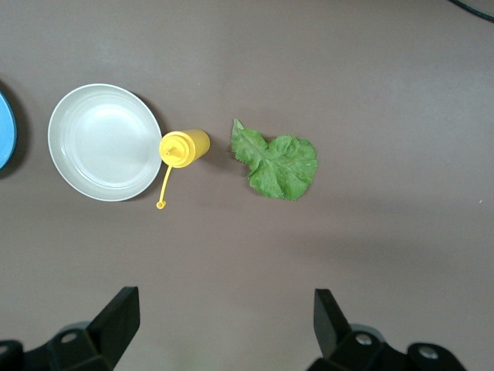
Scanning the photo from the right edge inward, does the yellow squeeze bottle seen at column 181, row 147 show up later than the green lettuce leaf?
Yes.
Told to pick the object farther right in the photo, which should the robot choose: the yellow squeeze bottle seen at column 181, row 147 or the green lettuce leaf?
The green lettuce leaf.
